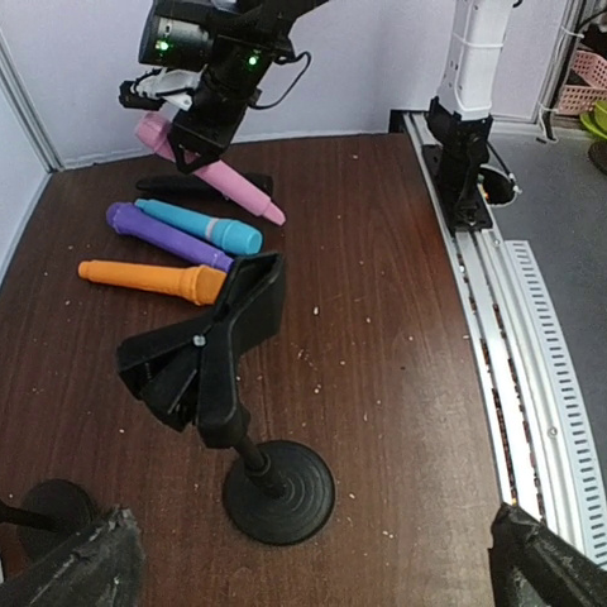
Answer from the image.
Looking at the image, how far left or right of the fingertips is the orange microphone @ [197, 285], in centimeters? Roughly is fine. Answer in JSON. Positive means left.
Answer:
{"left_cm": 14}
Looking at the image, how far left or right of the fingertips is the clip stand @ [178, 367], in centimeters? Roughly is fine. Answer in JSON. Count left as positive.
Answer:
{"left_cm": 5}
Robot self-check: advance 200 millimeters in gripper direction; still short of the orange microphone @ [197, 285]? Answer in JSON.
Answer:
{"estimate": true}
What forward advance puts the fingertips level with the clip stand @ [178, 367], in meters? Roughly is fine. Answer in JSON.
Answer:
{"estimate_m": 0.06}
